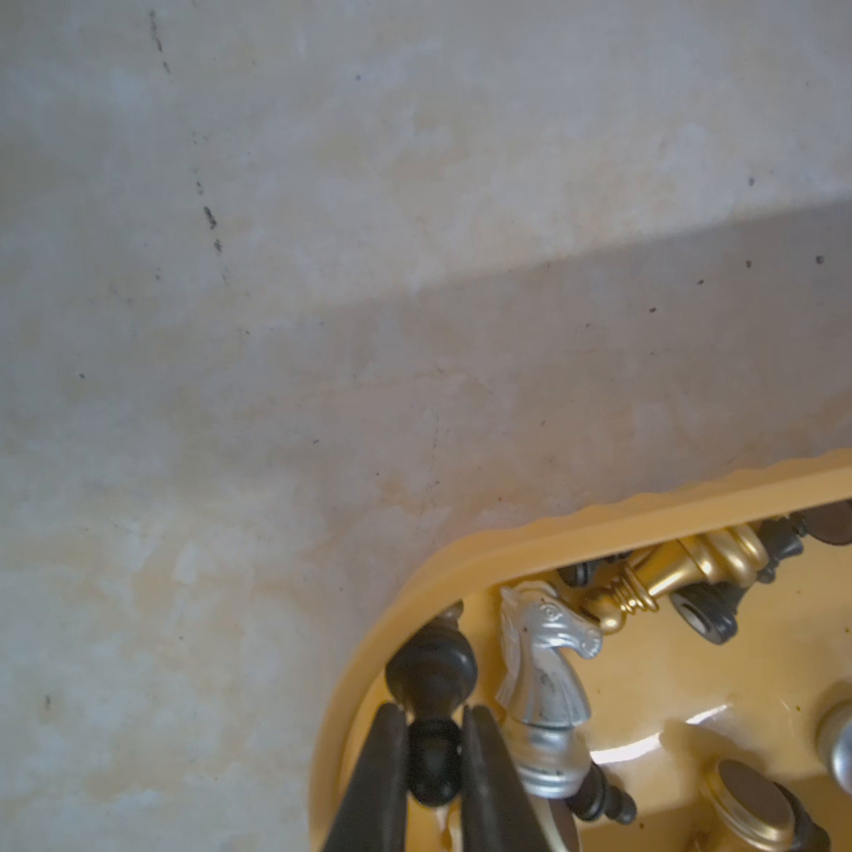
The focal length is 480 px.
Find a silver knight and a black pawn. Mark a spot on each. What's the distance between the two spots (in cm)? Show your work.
Silver knight: at (541, 664), depth ≈ 13.8 cm
Black pawn: at (432, 667), depth ≈ 9.8 cm
Offset across the image ≈ 3.7 cm
Depth offset = 13.8 - 9.8 = 4.0 cm
Straight-line distance = √(offset across the image² + depth offset²) = √(3.7² + 4.0²) = 5.4 cm
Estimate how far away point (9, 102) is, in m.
0.14
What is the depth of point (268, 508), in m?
0.15
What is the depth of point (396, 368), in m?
0.15
